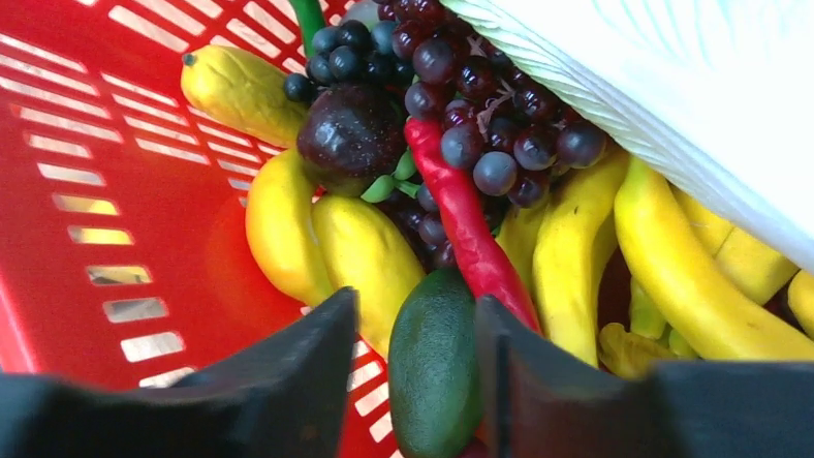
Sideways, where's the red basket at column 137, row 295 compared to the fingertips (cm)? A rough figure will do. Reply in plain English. Something like 11 centimetres to the left.
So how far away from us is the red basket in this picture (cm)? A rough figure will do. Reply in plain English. Depth: 18 centimetres.
